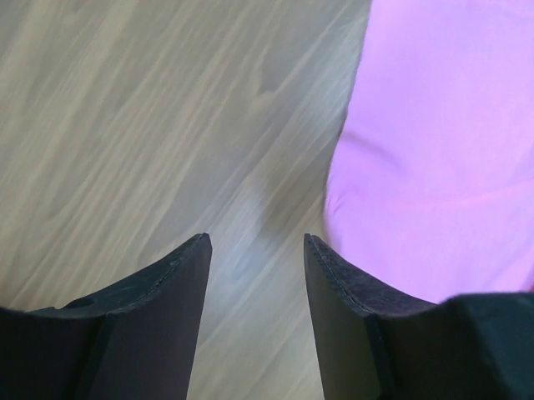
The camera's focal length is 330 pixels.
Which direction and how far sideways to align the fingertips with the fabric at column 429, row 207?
13.1 cm right

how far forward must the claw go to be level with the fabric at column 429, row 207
7.6 cm

